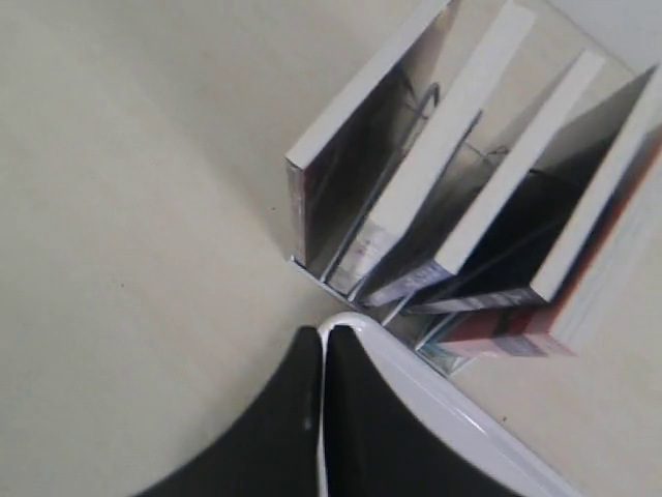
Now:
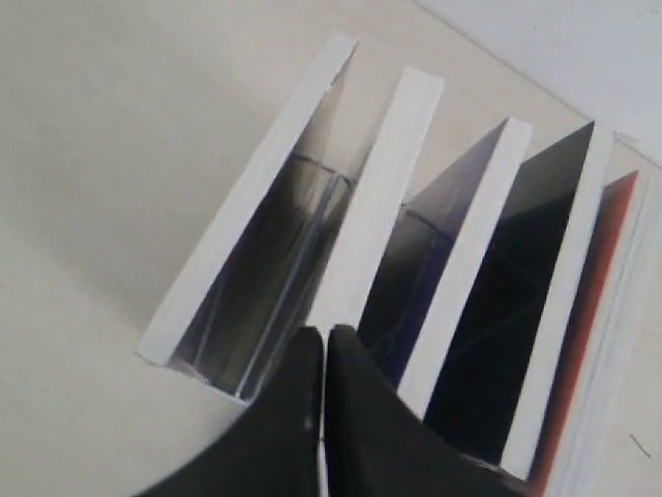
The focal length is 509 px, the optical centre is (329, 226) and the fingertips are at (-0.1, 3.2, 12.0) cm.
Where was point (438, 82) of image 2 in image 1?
[529, 14]
